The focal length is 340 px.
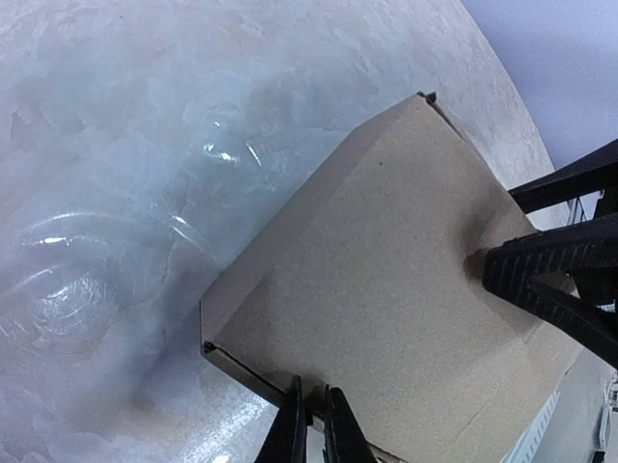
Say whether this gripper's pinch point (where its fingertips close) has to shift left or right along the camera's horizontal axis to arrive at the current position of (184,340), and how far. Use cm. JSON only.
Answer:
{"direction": "left", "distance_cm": 5.6}

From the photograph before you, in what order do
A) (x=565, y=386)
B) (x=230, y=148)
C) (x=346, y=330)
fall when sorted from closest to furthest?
(x=346, y=330)
(x=230, y=148)
(x=565, y=386)

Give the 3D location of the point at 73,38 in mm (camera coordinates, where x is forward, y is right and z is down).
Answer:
(128, -124, -102)

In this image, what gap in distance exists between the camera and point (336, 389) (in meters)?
0.088

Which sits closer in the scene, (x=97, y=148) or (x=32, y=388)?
(x=32, y=388)

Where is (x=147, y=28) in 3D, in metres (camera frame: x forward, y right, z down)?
(0.151, -0.090, -0.113)

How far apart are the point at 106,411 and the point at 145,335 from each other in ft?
0.128

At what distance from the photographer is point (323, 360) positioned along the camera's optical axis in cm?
9.5

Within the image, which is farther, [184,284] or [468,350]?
[184,284]

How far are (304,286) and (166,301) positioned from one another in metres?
0.075

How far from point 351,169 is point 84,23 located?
0.167 metres

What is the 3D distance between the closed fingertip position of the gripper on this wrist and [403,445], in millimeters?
41

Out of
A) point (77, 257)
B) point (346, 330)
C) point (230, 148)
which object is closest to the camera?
point (346, 330)

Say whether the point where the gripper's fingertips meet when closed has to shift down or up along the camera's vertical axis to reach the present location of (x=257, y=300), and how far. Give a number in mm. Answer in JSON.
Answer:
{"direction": "up", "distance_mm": 32}

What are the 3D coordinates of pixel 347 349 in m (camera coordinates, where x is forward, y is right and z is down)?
(0.097, 0.011, 0.035)

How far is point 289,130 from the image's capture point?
0.186 metres

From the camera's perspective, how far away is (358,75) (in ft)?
0.740

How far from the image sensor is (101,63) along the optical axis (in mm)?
136

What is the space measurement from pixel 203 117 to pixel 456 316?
0.477 ft

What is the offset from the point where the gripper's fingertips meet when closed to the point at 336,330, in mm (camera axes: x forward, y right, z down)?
(2, 6, -22)

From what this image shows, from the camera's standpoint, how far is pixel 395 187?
0.101 meters

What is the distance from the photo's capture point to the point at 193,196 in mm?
151

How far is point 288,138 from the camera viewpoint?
18.4cm

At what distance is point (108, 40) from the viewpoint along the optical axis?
0.455ft

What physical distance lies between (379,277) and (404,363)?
3.0 cm

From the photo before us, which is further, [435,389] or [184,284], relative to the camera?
[184,284]

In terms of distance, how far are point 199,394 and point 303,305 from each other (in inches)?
3.18
